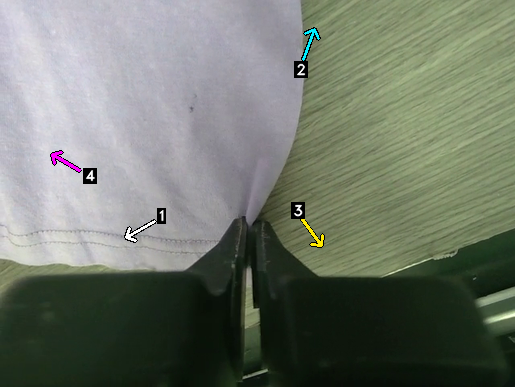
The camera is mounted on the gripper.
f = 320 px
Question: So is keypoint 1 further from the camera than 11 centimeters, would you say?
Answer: yes

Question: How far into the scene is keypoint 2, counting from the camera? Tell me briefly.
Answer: Maybe 12.2 centimeters.

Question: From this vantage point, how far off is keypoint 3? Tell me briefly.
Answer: About 15.0 centimeters from the camera.

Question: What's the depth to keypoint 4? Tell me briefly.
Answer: Roughly 15.3 centimeters.

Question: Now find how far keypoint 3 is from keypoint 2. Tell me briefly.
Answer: Approximately 9.3 centimeters.

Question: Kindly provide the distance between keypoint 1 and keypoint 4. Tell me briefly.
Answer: The distance is about 5.4 centimeters.

